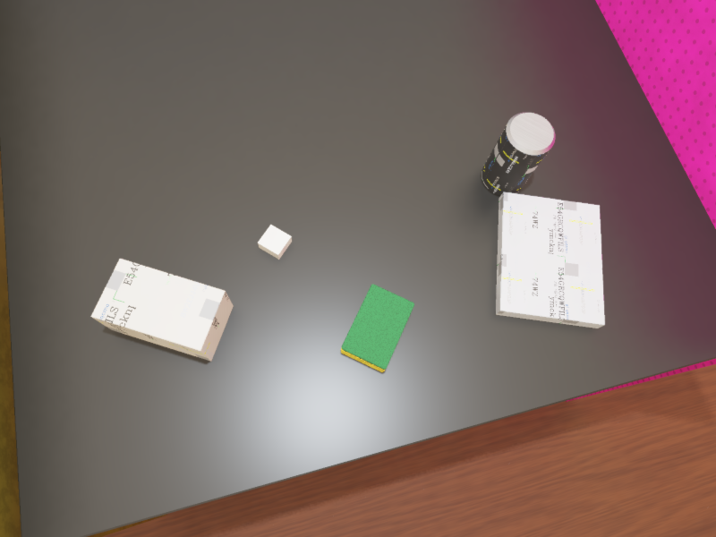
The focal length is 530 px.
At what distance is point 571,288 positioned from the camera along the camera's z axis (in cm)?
73.5

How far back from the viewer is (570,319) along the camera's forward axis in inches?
28.32

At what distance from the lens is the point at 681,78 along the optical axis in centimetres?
80.8

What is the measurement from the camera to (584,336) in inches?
28.94

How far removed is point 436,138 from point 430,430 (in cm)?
43.5

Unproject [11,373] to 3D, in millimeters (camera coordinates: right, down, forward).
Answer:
(-455, 138, 700)

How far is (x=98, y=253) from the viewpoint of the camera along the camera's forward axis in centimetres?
72.7

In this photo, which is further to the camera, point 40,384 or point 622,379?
point 622,379

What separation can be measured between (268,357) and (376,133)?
14.87 inches

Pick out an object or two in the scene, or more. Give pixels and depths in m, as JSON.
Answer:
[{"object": "can", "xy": [517, 153], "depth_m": 0.697}, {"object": "block", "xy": [275, 242], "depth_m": 0.732}, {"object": "box", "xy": [549, 260], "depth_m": 0.747}]

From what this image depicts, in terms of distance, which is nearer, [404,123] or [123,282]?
[123,282]

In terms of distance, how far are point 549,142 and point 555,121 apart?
7.46 inches

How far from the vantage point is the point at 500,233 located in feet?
2.510

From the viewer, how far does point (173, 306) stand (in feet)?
2.098

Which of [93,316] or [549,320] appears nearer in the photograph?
[93,316]

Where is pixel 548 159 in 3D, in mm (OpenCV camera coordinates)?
(296, -169, 830)

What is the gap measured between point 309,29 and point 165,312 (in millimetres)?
535

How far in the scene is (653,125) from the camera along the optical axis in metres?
0.866
